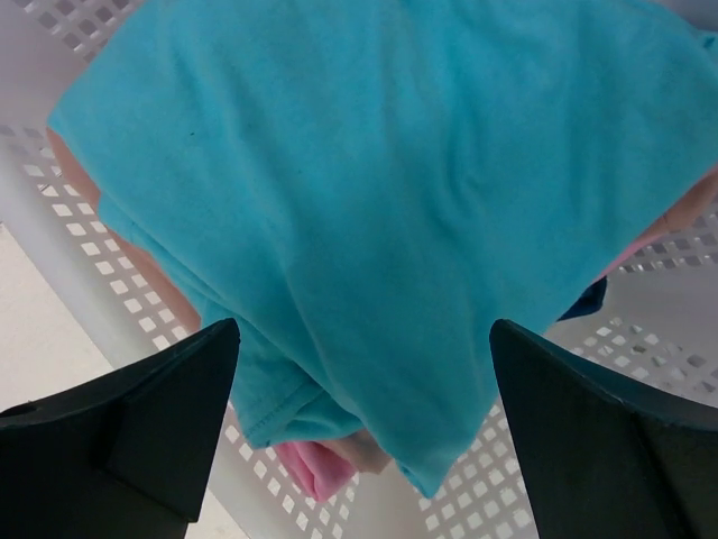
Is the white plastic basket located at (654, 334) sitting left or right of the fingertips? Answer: right
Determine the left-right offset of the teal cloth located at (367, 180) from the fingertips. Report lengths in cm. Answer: 0.1 centimetres to the right
